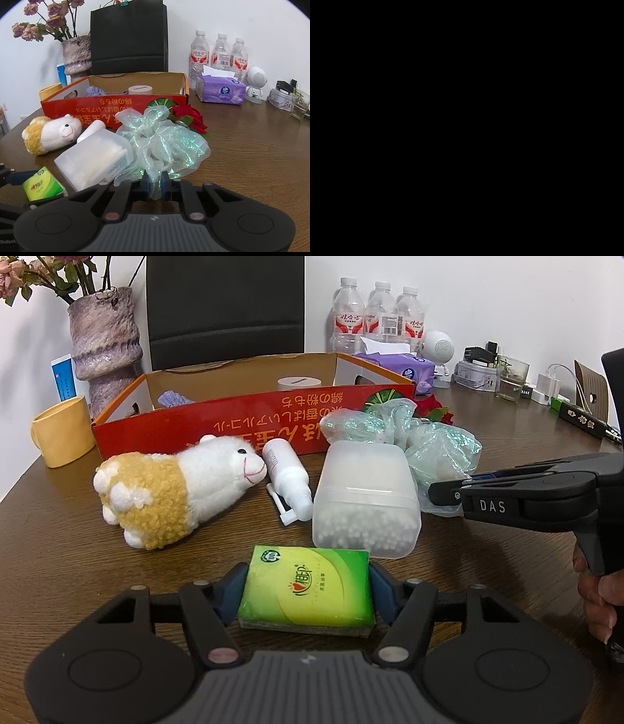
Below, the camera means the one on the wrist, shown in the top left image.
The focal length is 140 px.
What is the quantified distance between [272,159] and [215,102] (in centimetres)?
24.1

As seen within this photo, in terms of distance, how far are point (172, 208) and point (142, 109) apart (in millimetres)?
155

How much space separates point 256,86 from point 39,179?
0.627 metres

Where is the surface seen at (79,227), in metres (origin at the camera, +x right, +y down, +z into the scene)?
(-0.030, 0.035, 0.044)

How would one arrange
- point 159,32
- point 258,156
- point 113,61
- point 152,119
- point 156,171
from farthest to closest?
point 113,61
point 159,32
point 258,156
point 152,119
point 156,171

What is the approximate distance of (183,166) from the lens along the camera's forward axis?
5.44 inches

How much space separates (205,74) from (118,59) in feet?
0.898

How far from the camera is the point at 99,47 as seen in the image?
0.379 metres

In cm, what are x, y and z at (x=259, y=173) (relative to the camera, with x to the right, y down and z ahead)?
(15.2, 4.9, 16.6)

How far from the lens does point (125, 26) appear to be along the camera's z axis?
0.330 metres

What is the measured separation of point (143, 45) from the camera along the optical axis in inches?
14.07

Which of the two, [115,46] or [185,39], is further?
[185,39]

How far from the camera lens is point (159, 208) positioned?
0.139 meters

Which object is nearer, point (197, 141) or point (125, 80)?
point (197, 141)

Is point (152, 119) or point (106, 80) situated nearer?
point (152, 119)

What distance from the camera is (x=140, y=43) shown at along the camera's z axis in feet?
1.167

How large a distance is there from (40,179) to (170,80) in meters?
0.400

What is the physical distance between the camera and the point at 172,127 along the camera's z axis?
0.155 meters

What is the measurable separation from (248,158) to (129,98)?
21.4 cm

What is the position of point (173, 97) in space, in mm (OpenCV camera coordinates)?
(27, -64, 210)

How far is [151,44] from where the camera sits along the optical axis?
35.2 cm

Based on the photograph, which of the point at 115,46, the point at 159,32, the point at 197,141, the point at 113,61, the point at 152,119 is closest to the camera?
the point at 197,141

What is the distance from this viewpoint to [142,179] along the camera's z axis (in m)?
0.104
